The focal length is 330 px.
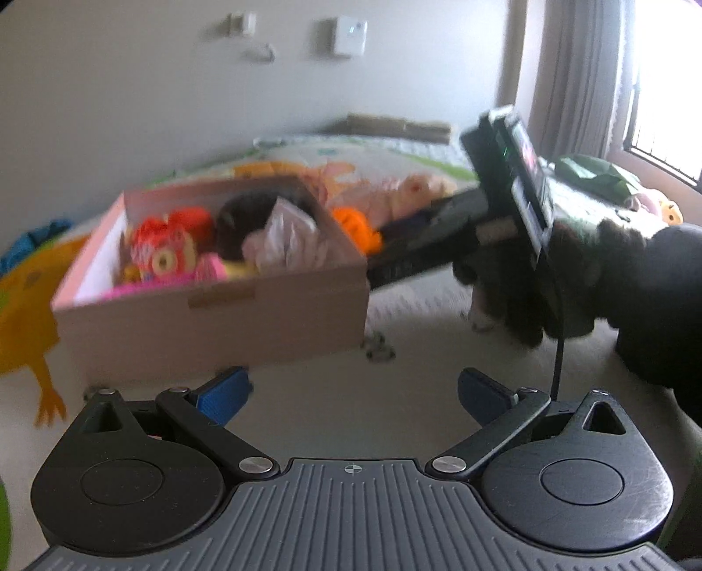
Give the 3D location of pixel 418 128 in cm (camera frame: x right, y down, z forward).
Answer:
(23.9, -58.9, 108.5)

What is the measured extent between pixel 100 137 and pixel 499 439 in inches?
48.99

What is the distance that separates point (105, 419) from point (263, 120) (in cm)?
117.1

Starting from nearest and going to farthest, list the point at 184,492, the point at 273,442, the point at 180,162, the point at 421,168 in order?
the point at 184,492 < the point at 273,442 < the point at 421,168 < the point at 180,162

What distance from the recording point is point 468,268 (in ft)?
0.78

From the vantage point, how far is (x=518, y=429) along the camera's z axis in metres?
0.07

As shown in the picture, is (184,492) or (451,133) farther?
(451,133)

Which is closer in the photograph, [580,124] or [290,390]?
[290,390]

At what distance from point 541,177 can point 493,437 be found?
199 millimetres

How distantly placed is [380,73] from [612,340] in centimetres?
127.6

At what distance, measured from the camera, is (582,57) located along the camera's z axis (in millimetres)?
1443

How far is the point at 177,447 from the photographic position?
0.200 ft

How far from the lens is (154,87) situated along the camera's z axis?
77.7 centimetres

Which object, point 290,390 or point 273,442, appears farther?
point 290,390

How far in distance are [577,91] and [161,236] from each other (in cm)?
261.8

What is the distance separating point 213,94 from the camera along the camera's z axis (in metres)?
0.89

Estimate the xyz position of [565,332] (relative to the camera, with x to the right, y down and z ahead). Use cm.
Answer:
(17.1, 3.4, 22.5)

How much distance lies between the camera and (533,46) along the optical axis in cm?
135.2

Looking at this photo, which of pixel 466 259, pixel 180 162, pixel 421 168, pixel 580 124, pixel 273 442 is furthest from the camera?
pixel 580 124

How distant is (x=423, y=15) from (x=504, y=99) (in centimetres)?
77.4

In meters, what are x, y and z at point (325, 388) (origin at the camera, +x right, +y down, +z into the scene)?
(-0.017, 0.061, 0.198)

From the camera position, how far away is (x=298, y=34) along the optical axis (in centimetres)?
89.1

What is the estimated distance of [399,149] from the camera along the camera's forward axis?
92.3cm
